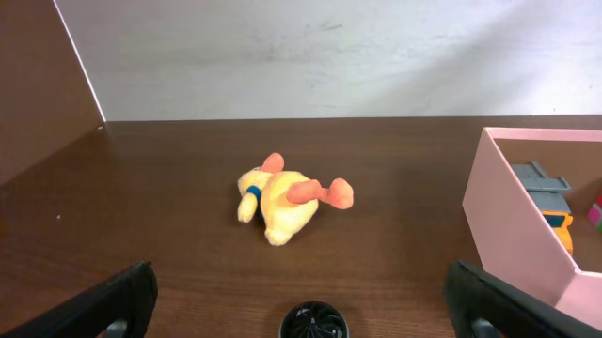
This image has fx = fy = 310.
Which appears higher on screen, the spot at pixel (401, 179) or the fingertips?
The spot at pixel (401, 179).

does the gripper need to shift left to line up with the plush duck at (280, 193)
Yep.

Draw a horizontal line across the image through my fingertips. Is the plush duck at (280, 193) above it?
Yep.

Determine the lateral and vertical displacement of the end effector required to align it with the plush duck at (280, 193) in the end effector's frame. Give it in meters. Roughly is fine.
Left by 0.02 meters, down by 0.09 meters.

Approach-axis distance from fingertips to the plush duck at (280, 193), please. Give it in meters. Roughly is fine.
0.20 meters.

